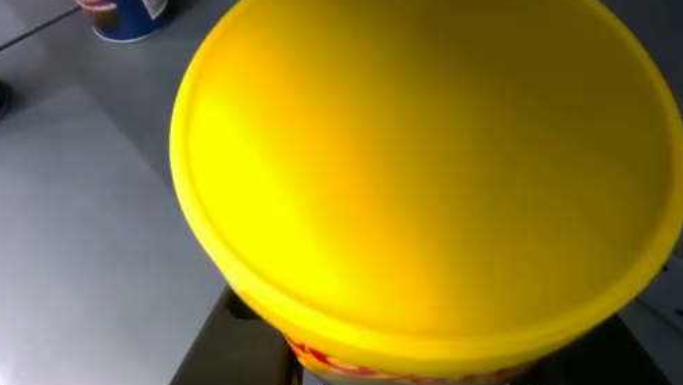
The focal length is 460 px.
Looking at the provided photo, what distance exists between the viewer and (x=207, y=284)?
0.270m

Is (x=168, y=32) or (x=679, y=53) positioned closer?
(x=679, y=53)

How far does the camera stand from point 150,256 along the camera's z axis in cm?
28.2

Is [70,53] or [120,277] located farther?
[70,53]

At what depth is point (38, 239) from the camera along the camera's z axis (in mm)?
291

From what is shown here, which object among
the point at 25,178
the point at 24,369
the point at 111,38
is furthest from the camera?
the point at 111,38

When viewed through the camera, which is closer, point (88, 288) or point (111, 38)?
point (88, 288)

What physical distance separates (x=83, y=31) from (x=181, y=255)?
0.782ft

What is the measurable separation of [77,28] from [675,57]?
42.5 centimetres

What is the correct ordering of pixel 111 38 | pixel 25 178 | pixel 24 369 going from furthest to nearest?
pixel 111 38 > pixel 25 178 > pixel 24 369

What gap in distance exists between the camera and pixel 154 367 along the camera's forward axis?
24.7 centimetres

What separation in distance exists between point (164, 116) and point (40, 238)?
114mm

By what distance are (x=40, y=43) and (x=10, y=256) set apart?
0.195 metres

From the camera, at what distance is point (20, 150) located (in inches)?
12.96

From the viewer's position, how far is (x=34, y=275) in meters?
0.279

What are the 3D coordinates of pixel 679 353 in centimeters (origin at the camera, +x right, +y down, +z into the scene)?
(18.3, 8.7, 23.6)

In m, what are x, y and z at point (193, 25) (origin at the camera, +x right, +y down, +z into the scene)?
(-0.124, -0.140, 0.389)

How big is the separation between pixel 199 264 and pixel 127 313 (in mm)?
47

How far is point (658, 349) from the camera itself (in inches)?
9.34

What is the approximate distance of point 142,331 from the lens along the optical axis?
25.8 centimetres

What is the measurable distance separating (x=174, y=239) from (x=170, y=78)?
5.56 inches

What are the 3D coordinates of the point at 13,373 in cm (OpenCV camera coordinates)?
(-17.7, 9.8, 25.0)

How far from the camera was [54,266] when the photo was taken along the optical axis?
11.08 inches
